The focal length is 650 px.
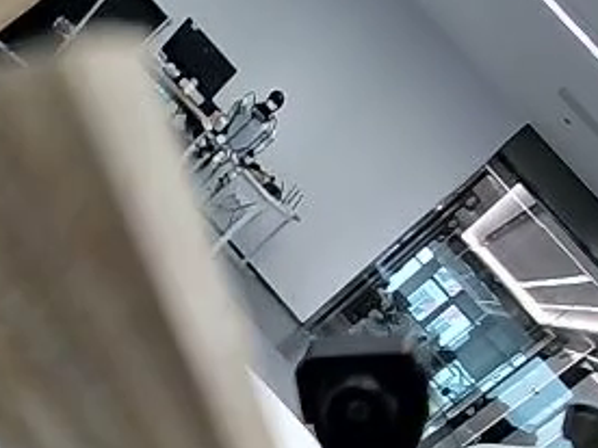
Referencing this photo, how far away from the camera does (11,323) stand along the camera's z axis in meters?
0.078

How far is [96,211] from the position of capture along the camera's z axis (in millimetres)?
73

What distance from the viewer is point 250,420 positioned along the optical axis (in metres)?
0.088

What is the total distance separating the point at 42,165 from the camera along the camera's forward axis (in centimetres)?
7.2

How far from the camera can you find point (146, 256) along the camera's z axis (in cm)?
7.5

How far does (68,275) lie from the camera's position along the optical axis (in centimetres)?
7.5
